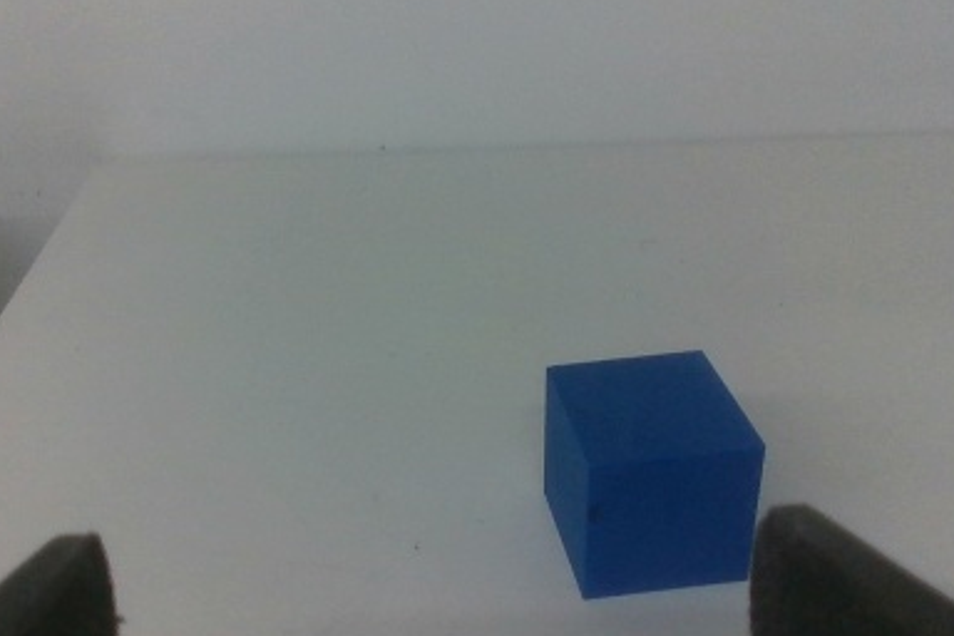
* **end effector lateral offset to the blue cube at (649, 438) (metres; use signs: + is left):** -0.064
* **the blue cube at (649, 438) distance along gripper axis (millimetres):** 177
